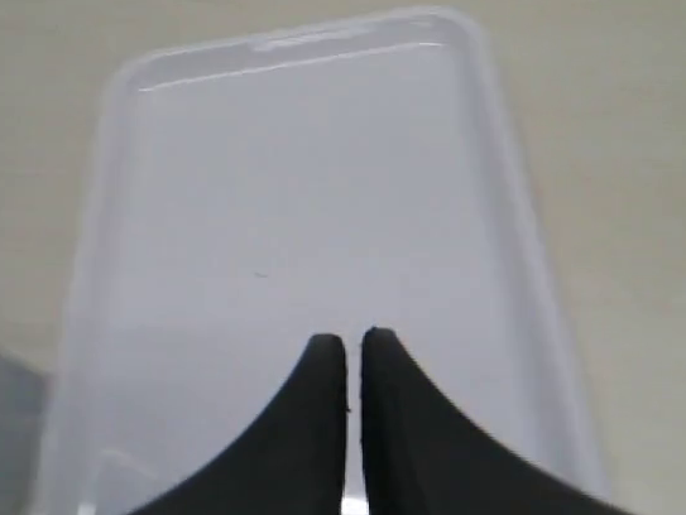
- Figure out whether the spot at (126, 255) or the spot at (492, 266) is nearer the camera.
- the spot at (492, 266)
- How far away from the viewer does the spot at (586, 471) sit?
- 8.3 in
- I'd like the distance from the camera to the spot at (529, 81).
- 12.0 in
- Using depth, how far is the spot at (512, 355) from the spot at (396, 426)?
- 6.6 in
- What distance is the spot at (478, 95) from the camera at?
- 11.9 in
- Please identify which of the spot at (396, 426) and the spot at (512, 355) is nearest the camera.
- the spot at (396, 426)
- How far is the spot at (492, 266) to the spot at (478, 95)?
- 3.7 in
